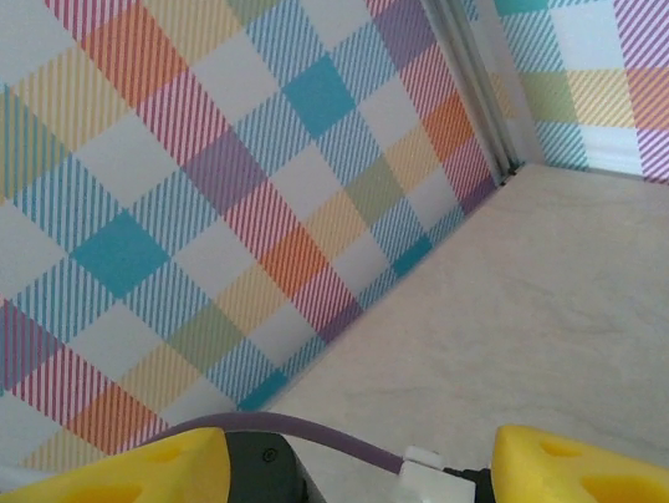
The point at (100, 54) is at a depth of 57.0 centimeters.
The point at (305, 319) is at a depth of 80.7 centimeters.
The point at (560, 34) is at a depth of 64.6 centimeters.
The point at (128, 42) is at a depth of 58.1 centimeters.
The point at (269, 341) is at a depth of 78.5 centimeters.
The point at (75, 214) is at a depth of 60.4 centimeters.
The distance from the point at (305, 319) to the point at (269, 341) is 6.9 centimeters.
